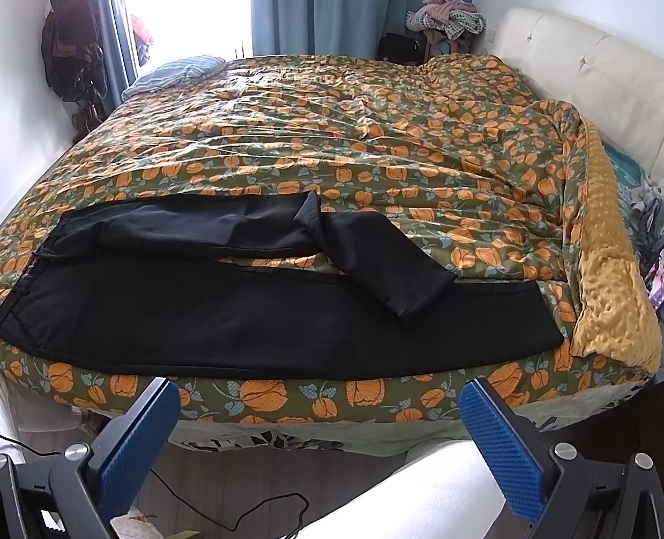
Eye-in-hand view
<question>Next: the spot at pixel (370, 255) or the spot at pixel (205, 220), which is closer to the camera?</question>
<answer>The spot at pixel (370, 255)</answer>
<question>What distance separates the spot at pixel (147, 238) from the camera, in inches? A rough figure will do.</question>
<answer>19 inches</answer>
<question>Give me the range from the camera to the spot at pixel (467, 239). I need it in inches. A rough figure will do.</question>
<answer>22 inches</answer>
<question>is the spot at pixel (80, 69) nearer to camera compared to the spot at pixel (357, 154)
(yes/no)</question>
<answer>No</answer>
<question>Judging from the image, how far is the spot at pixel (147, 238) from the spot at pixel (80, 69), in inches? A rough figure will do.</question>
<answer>98 inches</answer>
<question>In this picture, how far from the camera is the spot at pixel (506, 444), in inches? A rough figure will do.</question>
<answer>3 inches</answer>
